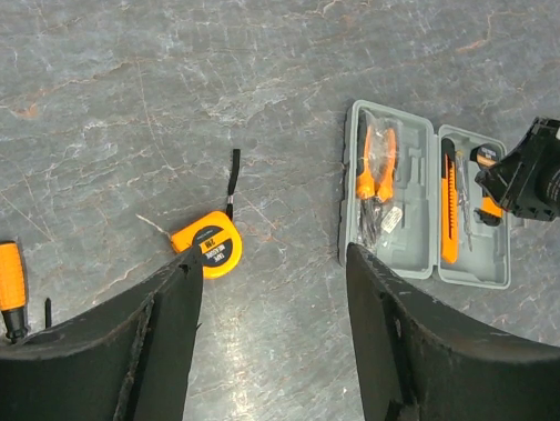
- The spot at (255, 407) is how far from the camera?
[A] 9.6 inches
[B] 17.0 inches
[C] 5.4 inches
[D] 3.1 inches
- B
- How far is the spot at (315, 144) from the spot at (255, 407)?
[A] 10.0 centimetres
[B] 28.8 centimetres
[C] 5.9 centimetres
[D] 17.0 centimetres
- B
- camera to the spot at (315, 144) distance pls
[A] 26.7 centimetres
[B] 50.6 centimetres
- B
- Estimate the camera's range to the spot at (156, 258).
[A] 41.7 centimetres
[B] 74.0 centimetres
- A
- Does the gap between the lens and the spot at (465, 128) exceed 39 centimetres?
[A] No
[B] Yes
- B
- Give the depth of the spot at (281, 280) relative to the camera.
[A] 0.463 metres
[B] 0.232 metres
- A
